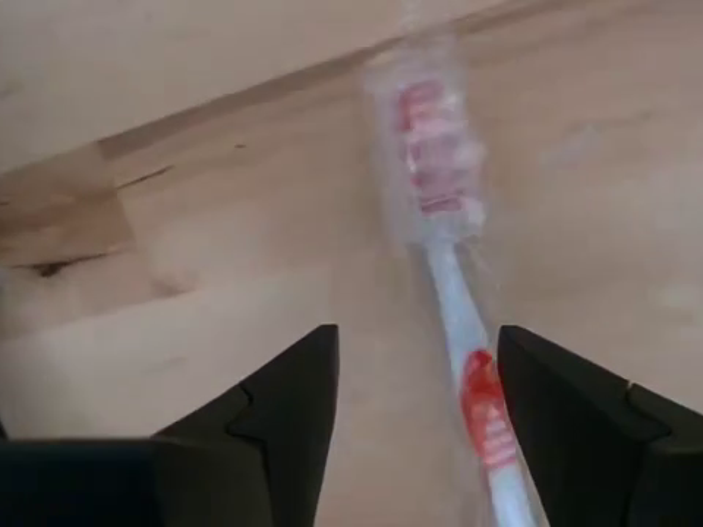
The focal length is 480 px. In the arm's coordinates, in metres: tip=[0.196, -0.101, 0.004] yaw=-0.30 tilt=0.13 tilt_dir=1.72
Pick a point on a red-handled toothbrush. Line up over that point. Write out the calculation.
Red-handled toothbrush: at (456, 309)
Where the gripper would land: (420, 320)
Error right in the image ≈ 0.009 m
Error up in the image ≈ 0.005 m
Image right, in the arm's axes = (cos(yaw), sin(yaw)) = (cos(-0.30), sin(-0.30)) = (0.955, -0.296)
Image up, in the arm's axes = (-sin(yaw), cos(yaw)) = (0.296, 0.955)
Move = error right · image right + error up · image up = 0.009 · (0.955, -0.296) + 0.005 · (0.296, 0.955) = (0.010, 0.002) m
Target = tip + move = (0.196, -0.101) + (0.010, 0.002) = (0.206, -0.099) m
Length of the move = √(0.010² + 0.002²) = 0.010 m
Already lined up (within 0.02 m)? 0.010 < 0.02, so yes
